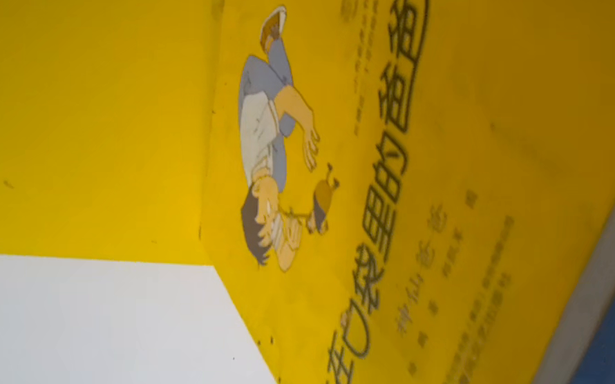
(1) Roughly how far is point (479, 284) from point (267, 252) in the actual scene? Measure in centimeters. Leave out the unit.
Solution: 11.1
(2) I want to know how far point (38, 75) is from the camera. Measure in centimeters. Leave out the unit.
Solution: 24.0
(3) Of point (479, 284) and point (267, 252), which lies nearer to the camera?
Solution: point (479, 284)
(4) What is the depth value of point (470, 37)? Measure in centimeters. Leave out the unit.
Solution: 9.8
